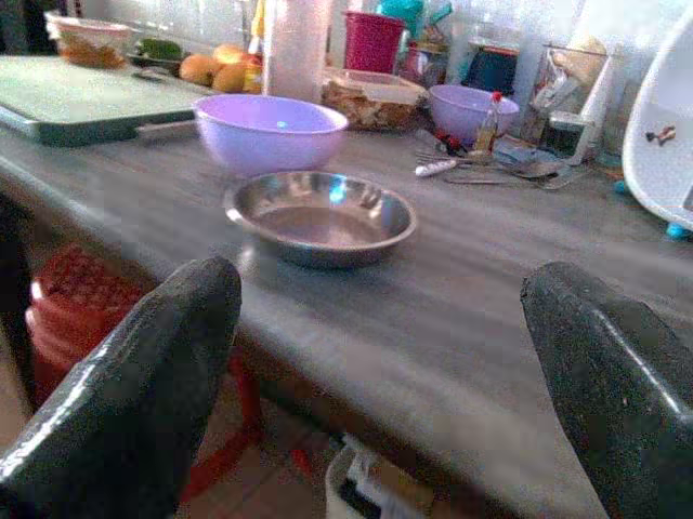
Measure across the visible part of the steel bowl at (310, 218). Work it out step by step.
Physical size ≈ 12.7 cm
Opposite edges: (225, 213), (416, 226)
Apparent size = sqrt((416 - 225)^2 + (226 - 213)^2) = 191 px
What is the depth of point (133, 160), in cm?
43.3
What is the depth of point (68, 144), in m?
0.433
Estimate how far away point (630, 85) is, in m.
0.623
